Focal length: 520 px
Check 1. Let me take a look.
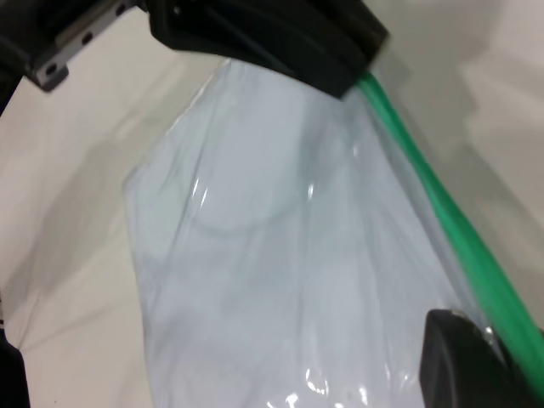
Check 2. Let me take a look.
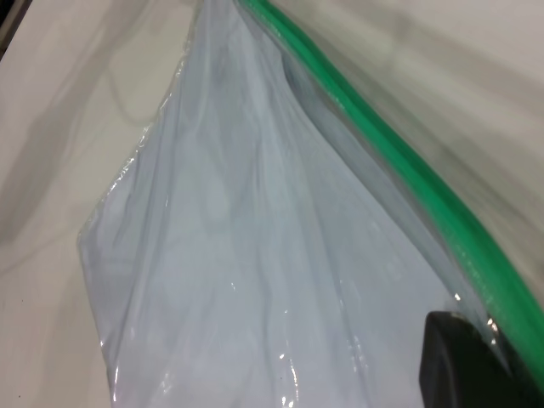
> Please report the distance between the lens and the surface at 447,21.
199 mm
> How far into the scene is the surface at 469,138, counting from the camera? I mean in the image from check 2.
179 mm
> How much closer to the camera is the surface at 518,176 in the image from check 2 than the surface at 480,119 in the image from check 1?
26 mm
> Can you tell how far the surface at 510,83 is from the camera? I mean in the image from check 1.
186 mm
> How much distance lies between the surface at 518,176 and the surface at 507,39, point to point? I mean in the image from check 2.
52 mm
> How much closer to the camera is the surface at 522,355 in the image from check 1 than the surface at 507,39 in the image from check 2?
71 mm
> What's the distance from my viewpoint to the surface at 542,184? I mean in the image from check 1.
168 mm
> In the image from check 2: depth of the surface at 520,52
177 mm
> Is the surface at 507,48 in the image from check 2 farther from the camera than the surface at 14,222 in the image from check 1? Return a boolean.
false
